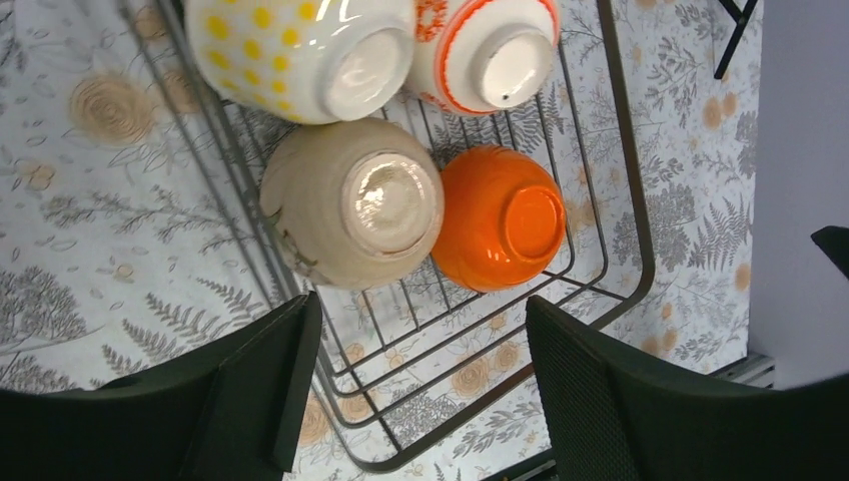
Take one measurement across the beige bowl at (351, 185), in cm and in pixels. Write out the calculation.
Physical span: about 10.1 cm
Opposite edges: (269, 216), (442, 193)
Apparent span = sqrt((442 - 269)^2 + (216 - 193)^2) = 175 px
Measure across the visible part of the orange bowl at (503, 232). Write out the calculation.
Physical span: about 10.3 cm
Opposite edges: (492, 289), (510, 150)
Apparent span = sqrt((510 - 492)^2 + (289 - 150)^2) = 140 px
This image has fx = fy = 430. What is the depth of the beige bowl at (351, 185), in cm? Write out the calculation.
Depth = focal length * physical span / apparent span = 430 * 10.1 / 175 = 24.8 cm
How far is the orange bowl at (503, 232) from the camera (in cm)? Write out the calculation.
Depth = focal length * physical span / apparent span = 430 * 10.3 / 140 = 31.6 cm
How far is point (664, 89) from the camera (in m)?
0.481
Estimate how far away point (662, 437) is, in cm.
6.3
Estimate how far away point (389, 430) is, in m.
0.342
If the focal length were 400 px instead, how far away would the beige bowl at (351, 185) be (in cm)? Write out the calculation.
Depth = focal length * physical span / apparent span = 400 * 10.1 / 175 = 23.1 cm
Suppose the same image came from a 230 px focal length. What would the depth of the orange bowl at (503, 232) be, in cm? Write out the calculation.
Depth = focal length * physical span / apparent span = 230 * 10.3 / 140 = 16.9 cm
